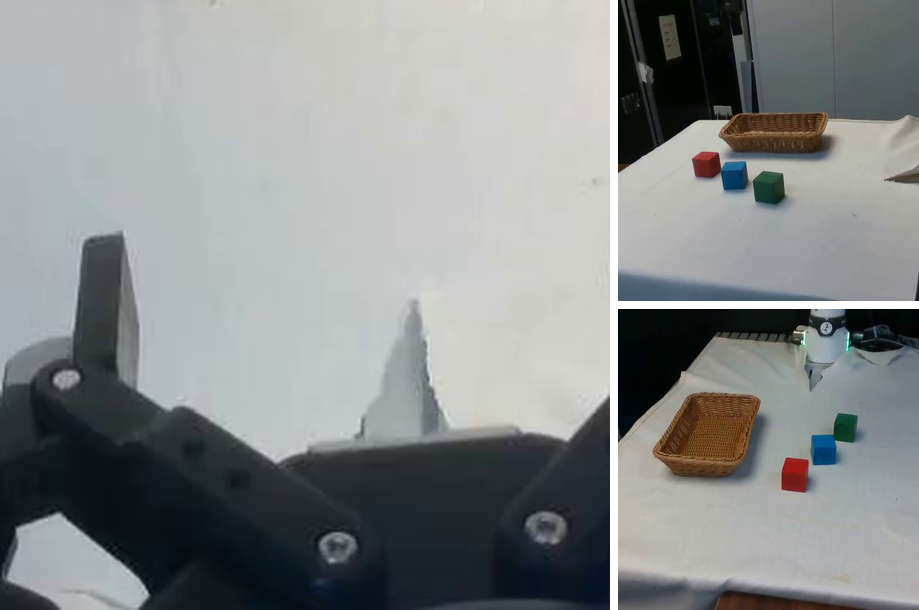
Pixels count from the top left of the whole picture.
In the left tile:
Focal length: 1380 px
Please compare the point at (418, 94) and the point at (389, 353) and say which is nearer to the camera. The point at (418, 94)
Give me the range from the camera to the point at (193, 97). 0.620 m
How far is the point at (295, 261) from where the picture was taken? 0.685 m
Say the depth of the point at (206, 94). 0.620 m
